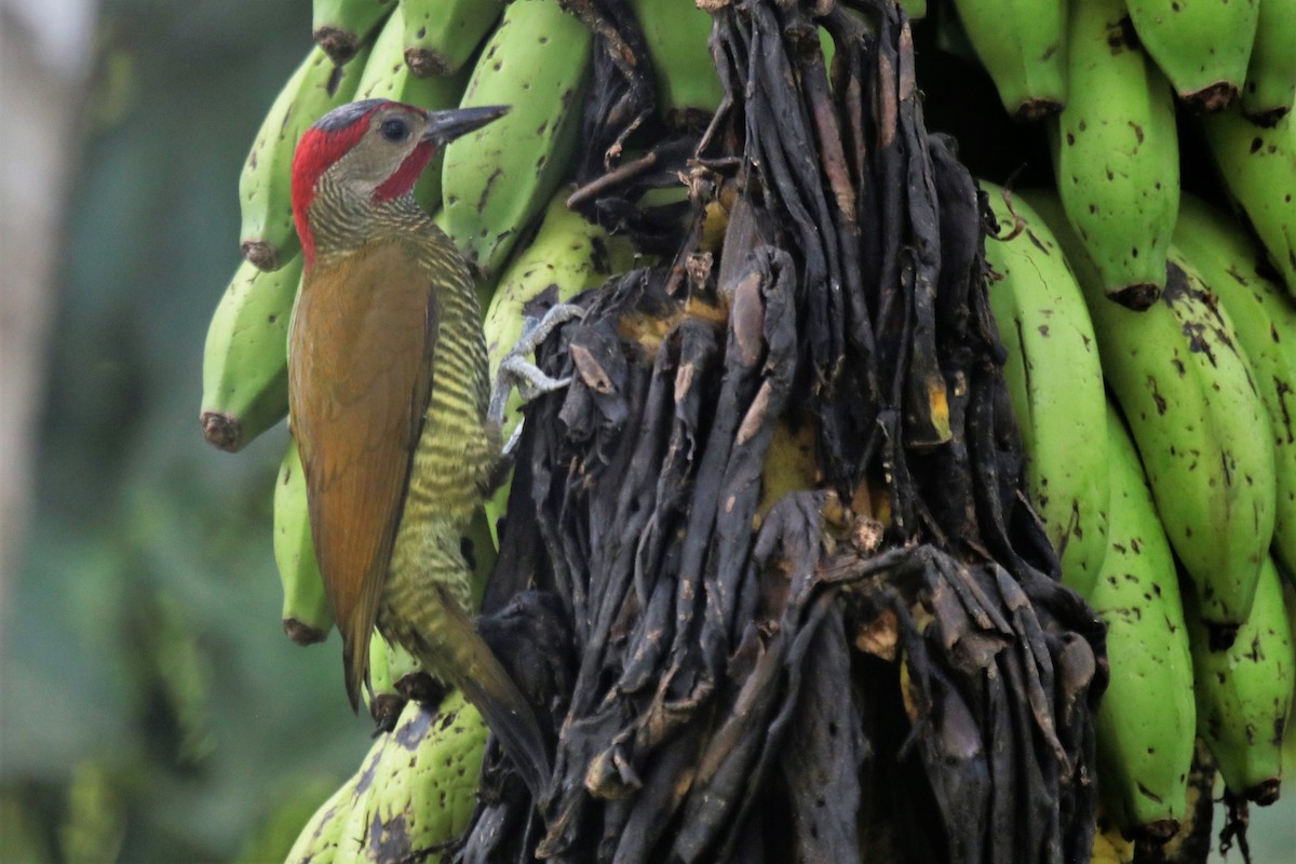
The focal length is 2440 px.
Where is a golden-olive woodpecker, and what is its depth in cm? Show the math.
Location: (396, 406)
Edges: (355, 105), (537, 794)
Size in the image = √((537 − 355)² + (794 − 105)²) = 713 px
Physical size ≈ 23.0 cm
Distance from the camera = focal length × physical size / size in the image = 2440 × 23.0 / 713 = 78.7 cm
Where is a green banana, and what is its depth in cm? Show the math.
Location: (1187, 428)
Edges: (1055, 199), (1250, 610)
Size in the image = √((1250 − 1055)² + (610 − 199)²) = 455 px
Physical size ≈ 12.4 cm
Distance from the camera = focal length × physical size / size in the image = 2440 × 12.4 / 455 = 66.5 cm
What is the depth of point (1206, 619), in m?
0.662
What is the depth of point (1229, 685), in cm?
66.2
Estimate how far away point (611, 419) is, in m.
0.595
